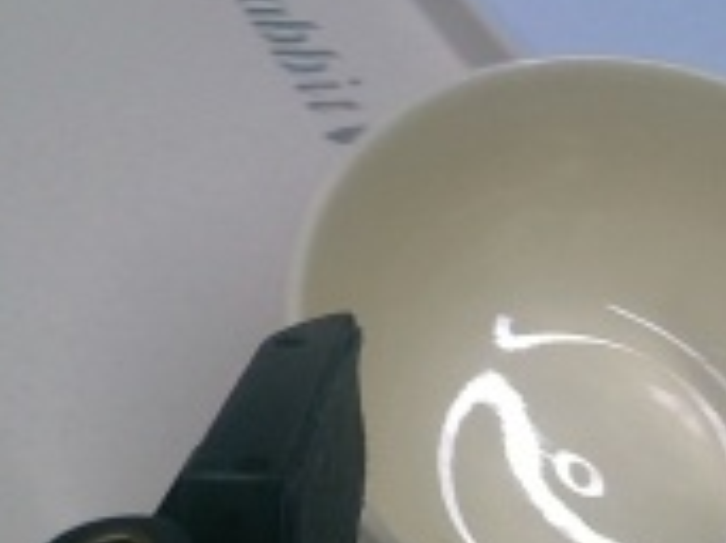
Seen from the camera, the spot at pixel column 205, row 176 lies at a depth of 24.0 centimeters.
When the bowl at pixel column 643, row 371 and the spot at pixel column 677, row 19 are compared by camera distance, the farther is the spot at pixel column 677, row 19.
From the lens, the spot at pixel column 503, row 396 is about 19.8 centimeters away.
Taking depth into account, the spot at pixel column 503, row 396 and the bowl at pixel column 643, row 371 are 3.4 centimeters apart.
The extra depth of the spot at pixel column 346, row 36 over the spot at pixel column 621, row 294 is 7.4 centimeters.
From the viewpoint of this photo, the spot at pixel column 53, row 294 is 21.5 centimeters away.
